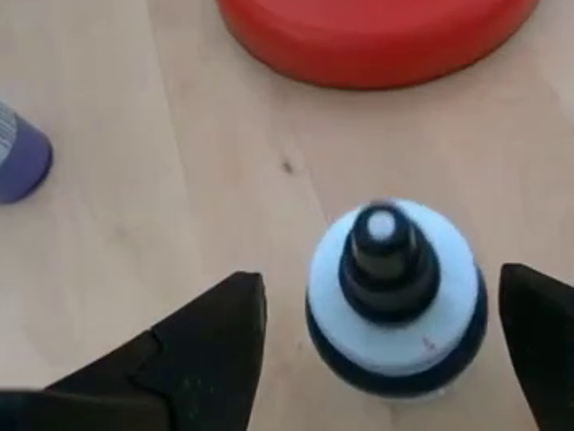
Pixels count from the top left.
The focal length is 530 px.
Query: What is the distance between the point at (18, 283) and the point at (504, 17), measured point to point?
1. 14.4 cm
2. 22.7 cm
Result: 2
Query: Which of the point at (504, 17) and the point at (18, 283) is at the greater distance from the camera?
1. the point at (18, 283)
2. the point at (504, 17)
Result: 1
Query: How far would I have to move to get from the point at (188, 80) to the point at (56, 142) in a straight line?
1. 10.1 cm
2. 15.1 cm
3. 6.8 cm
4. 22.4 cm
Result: 3
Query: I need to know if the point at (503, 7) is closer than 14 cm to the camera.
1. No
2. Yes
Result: 1
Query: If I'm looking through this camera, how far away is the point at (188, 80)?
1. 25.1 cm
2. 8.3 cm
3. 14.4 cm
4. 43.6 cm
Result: 1
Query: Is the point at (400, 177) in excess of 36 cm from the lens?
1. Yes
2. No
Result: 2
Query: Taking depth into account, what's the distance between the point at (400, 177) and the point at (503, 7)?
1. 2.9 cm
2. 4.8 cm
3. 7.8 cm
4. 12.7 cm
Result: 3
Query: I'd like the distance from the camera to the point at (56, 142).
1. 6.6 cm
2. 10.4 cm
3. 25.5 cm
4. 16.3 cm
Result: 3
